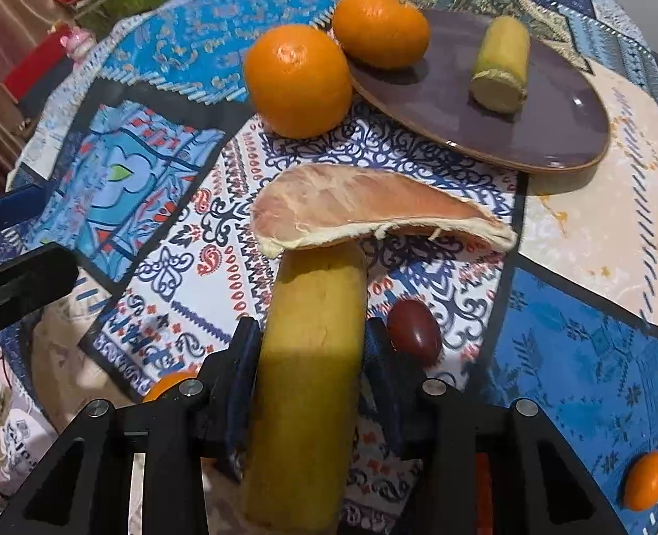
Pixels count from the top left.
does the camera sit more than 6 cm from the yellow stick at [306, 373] yep
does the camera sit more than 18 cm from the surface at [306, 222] nope
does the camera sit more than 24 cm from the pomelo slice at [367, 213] nope
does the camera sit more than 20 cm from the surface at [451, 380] nope
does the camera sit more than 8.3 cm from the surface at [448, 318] yep
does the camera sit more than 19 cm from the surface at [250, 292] nope
